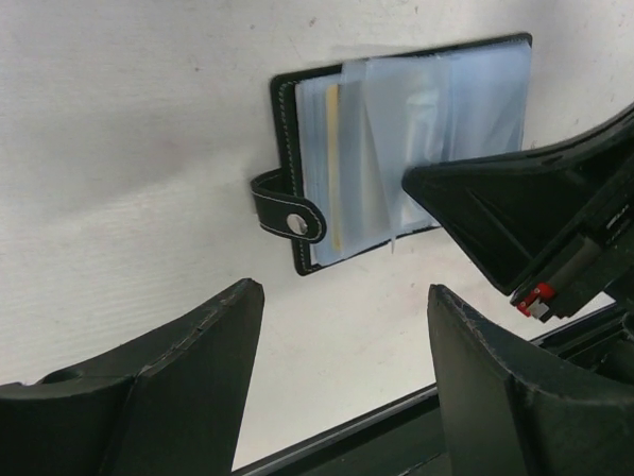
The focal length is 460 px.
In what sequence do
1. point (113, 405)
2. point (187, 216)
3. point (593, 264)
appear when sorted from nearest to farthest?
1. point (113, 405)
2. point (593, 264)
3. point (187, 216)

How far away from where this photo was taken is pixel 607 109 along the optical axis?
1.037ft

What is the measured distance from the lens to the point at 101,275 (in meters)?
0.202

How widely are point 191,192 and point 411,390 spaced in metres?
0.242

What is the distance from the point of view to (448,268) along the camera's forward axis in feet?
1.015

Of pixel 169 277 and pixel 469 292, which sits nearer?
pixel 169 277

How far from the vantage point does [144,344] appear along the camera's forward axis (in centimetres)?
9.4

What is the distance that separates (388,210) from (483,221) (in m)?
0.054

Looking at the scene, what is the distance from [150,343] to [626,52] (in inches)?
13.90

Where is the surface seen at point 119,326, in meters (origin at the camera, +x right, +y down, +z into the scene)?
(-0.089, 0.040, 0.216)

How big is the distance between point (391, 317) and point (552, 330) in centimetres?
22.6

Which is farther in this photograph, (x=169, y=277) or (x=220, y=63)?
(x=169, y=277)

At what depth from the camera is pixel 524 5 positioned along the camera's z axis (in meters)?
0.240

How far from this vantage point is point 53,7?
0.155 metres

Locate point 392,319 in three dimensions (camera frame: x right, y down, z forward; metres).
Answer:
(0.051, 0.054, 0.304)

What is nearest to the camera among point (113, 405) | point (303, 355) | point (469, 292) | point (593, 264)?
point (113, 405)

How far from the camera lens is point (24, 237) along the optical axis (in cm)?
18.2

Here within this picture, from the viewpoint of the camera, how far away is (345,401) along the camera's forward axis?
32.0 centimetres

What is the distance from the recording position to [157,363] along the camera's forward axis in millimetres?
83

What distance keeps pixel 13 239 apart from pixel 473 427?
0.573 feet

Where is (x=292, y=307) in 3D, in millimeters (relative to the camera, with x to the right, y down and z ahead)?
(-13, 39, 259)

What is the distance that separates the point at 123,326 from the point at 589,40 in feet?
1.033
